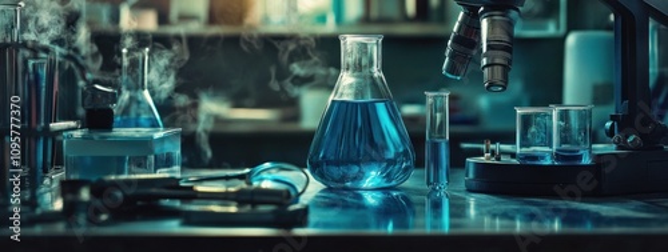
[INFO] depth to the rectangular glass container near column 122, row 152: 4 feet
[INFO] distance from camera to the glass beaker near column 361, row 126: 5 feet
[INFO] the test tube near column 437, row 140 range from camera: 4 feet
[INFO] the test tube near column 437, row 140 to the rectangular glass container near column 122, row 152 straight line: 1 foot
